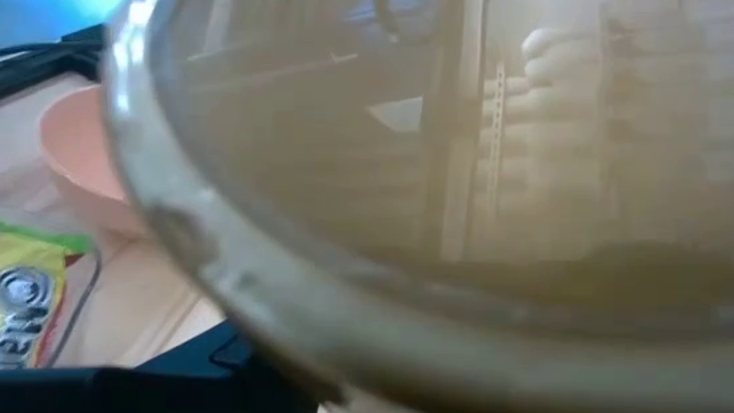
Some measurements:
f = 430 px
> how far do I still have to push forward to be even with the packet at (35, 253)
87 millimetres
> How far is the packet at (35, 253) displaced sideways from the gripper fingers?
left: 196 millimetres
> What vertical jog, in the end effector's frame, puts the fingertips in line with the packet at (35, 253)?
down: 36 millimetres
